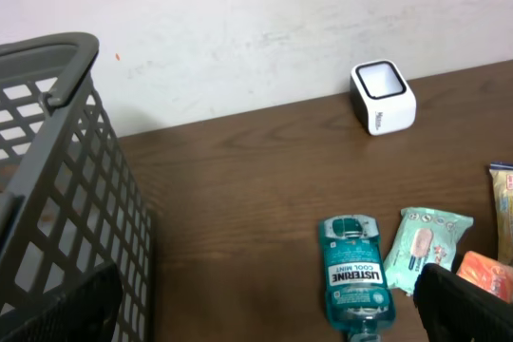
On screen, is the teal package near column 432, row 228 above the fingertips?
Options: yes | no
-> yes
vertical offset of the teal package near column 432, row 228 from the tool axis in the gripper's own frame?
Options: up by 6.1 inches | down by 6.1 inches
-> down by 6.1 inches
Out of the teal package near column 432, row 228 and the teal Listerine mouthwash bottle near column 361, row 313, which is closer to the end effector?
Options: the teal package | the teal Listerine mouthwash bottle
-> the teal Listerine mouthwash bottle
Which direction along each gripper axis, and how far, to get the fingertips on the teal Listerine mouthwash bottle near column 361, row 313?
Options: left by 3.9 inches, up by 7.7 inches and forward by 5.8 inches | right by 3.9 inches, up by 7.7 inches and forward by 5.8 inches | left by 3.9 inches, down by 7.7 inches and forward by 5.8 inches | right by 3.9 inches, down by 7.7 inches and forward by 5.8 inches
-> right by 3.9 inches, down by 7.7 inches and forward by 5.8 inches
